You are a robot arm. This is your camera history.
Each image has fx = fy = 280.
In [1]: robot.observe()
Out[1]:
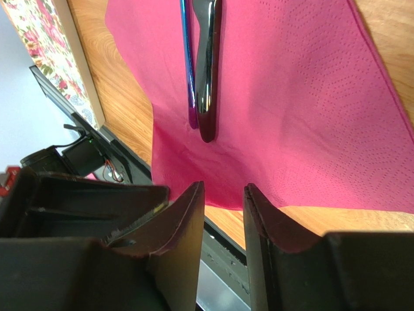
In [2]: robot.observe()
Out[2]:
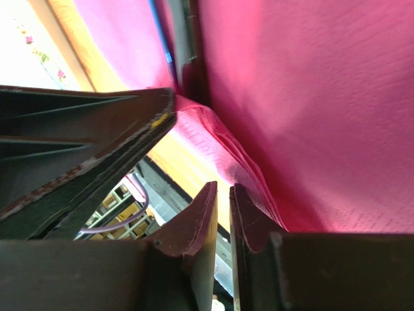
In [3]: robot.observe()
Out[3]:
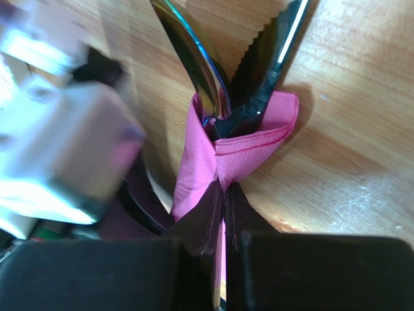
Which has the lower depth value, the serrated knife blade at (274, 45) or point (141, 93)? serrated knife blade at (274, 45)
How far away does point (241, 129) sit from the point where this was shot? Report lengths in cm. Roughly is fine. 12
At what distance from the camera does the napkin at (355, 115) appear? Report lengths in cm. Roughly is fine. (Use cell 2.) 8
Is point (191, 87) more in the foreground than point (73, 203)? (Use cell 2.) no
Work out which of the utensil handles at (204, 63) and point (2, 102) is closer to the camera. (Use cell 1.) utensil handles at (204, 63)
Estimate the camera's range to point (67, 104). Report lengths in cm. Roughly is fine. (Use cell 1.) 62
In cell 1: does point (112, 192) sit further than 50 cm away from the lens no
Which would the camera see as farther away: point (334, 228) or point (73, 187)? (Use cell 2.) point (334, 228)
